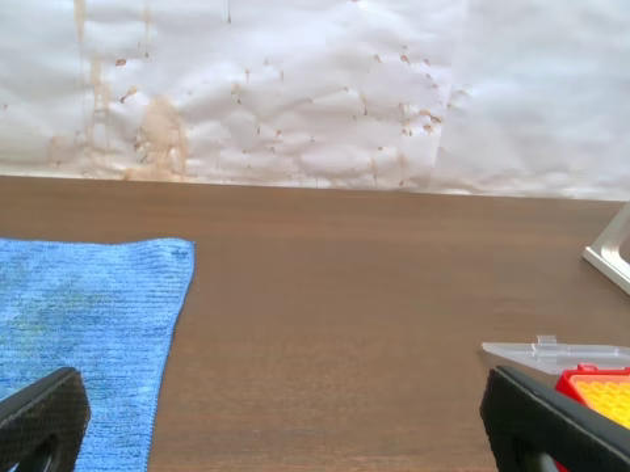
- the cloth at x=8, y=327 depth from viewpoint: 0.320 meters
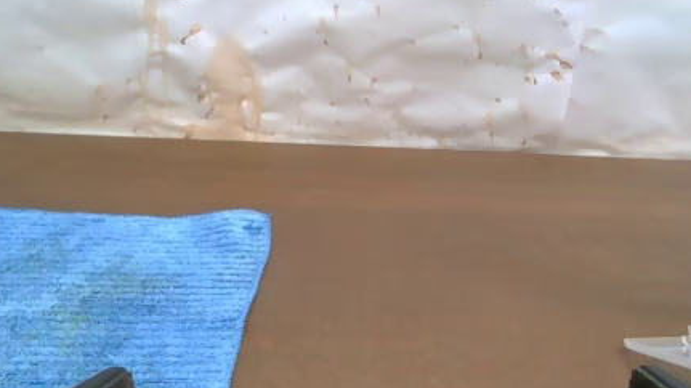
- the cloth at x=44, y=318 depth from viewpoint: 0.351 meters
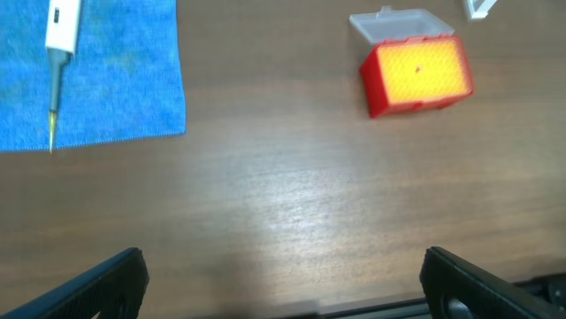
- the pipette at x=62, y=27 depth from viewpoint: 0.372 meters
